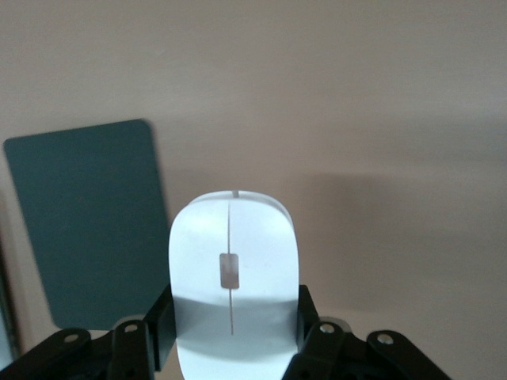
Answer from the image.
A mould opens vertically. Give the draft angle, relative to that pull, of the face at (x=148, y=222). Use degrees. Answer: 89°.
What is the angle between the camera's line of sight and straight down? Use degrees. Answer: 17°.
